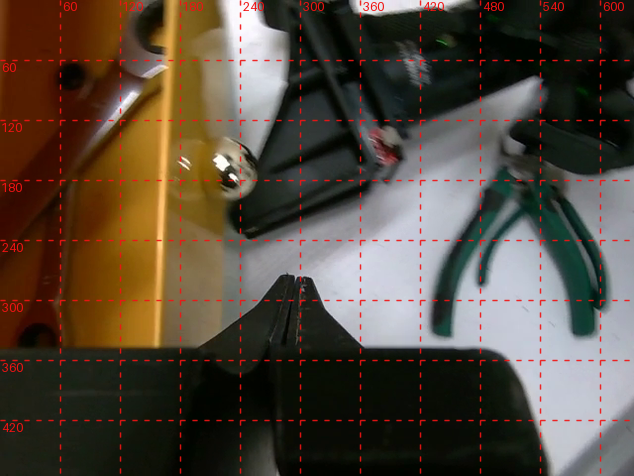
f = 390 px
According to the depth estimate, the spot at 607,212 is thirty centimetres from the camera.
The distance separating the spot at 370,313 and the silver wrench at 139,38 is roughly twenty-one centimetres.
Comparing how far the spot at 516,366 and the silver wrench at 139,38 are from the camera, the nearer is the silver wrench at 139,38.
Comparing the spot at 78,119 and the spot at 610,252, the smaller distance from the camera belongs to the spot at 78,119.
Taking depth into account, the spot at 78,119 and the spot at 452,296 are twenty-four centimetres apart.
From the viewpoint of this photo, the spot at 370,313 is twenty-eight centimetres away.
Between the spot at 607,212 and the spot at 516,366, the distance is fourteen centimetres.
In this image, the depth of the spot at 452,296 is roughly twenty-seven centimetres.
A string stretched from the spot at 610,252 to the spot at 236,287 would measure twenty-eight centimetres.
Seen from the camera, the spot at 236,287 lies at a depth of twenty-seven centimetres.
